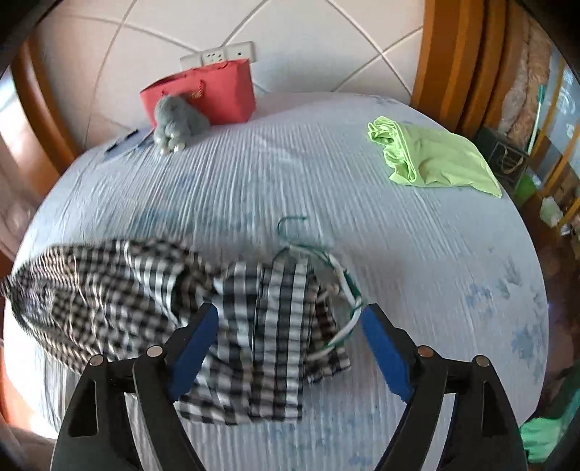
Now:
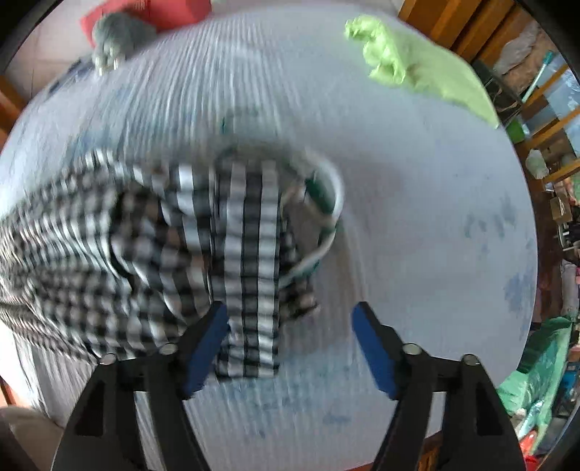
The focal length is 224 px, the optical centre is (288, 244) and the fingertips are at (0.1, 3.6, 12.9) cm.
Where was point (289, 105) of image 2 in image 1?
[327, 211]
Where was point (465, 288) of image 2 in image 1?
[473, 350]
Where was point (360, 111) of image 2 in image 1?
[381, 213]
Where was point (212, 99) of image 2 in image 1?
[267, 205]
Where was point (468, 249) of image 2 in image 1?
[473, 315]
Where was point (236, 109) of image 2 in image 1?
[287, 215]
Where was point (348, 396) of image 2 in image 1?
[371, 440]
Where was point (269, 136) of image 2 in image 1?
[314, 240]
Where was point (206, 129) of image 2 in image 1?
[265, 233]
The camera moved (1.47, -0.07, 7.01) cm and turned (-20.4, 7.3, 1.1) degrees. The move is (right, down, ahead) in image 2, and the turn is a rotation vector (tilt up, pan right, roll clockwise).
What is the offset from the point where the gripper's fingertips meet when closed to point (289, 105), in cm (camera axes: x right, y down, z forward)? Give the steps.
Same point in image 1: (327, 211)
Lens distortion: too large to triangulate
Depth by eye: about 20.1 cm
Right of the camera: about 0.2 cm
Down from the camera: about -14.5 cm
From the fingertips = (right, down, depth) - fingertips = (0.2, -14.5, 20.1) - (0.1, 3.6, 12.9) = (0.1, -18.1, 7.2) cm
Between the fingers? no
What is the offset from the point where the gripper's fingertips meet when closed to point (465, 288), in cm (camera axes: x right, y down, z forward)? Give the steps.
Same point in image 1: (473, 350)
Lens distortion: too large to triangulate
Depth by eye: about 20.2 cm
Right of the camera: about 21.4 cm
Down from the camera: about 5.3 cm
From the fingertips = (right, down, depth) - fingertips = (21.4, 5.3, 20.2) - (0.1, 3.6, 12.9) = (21.3, 1.7, 7.3) cm
Between the fingers? no
